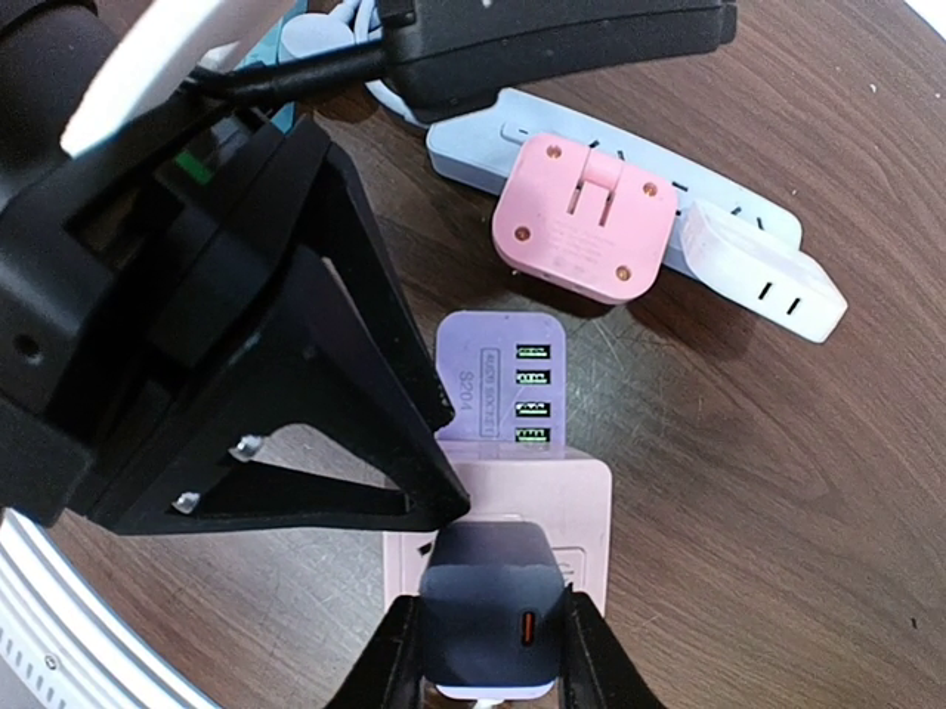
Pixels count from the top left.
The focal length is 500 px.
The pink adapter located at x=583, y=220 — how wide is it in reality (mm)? Approx. 64mm.
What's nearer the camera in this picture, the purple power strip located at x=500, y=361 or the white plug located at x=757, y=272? The white plug.
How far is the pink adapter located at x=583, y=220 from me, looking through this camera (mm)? Approx. 179mm.
